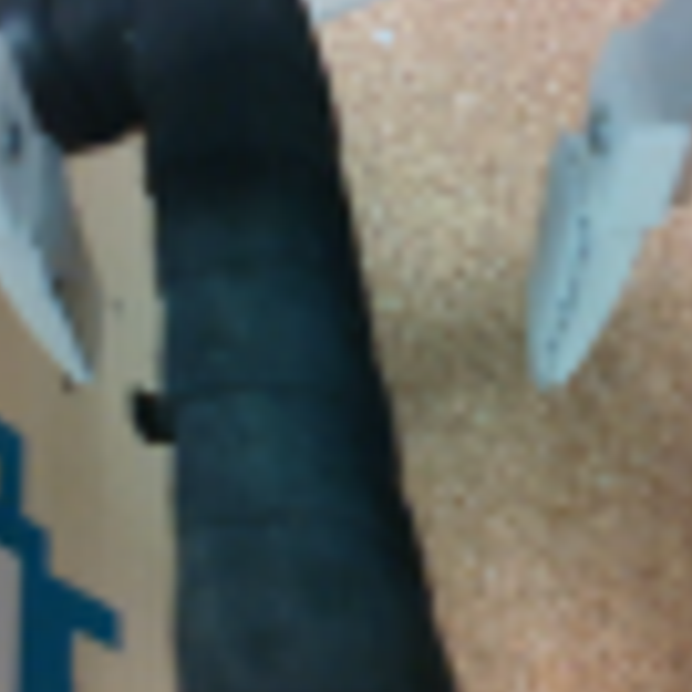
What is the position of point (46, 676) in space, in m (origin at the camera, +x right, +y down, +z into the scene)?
(-0.056, 0.062, 0.208)

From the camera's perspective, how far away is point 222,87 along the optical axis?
164 millimetres

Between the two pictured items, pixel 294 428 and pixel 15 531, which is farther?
pixel 15 531

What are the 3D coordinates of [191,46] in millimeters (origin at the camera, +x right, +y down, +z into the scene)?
(-24, -47, 169)

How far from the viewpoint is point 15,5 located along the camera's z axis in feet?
0.61

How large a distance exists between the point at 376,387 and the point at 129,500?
12.3cm

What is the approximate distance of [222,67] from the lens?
0.17m

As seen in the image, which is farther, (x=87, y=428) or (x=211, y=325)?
(x=87, y=428)

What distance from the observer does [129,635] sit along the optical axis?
235mm

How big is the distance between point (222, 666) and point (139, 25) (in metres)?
0.11

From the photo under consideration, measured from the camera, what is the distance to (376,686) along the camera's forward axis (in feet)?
0.40

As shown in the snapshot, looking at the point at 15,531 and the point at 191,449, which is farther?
the point at 15,531

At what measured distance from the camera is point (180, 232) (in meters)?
0.15

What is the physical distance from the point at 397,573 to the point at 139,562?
130 millimetres

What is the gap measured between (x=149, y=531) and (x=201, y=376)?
4.83 inches

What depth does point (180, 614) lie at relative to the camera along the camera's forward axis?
13.1cm

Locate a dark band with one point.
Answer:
(273, 407)

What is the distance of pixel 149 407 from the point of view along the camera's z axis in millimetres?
154
